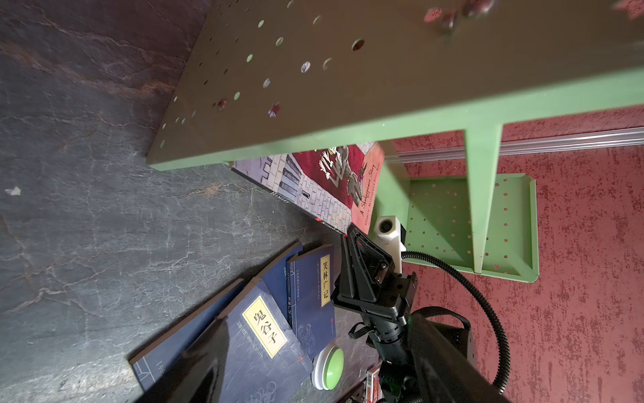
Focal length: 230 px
How far forward, along the gripper's axis, is the yellow label at (258, 316) from the tips of the jaws? In meters, please. Answer: 0.143
left or right of the jaws: the yellow label at (258, 316) Answer: left
Along the approach direction, how far is the book at (327, 179) past the fingertips? In meters, please. Answer: 0.160
How much left-right adjustment before the fingers are lined up with the book at (327, 179)? In meters, please. Answer: 0.008 right
